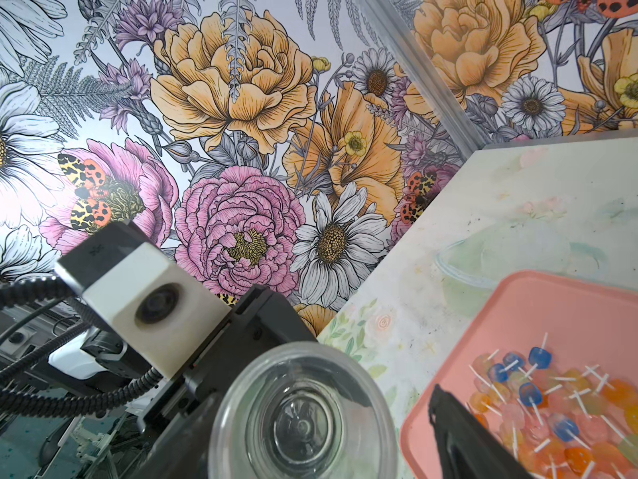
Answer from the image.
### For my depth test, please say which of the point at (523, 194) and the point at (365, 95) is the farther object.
point at (365, 95)

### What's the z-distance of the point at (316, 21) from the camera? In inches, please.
24.5

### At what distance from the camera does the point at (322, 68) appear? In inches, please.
25.4

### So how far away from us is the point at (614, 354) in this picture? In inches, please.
10.2

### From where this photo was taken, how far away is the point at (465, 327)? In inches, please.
16.2

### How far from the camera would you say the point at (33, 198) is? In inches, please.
23.7

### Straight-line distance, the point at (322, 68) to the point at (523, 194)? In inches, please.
19.8

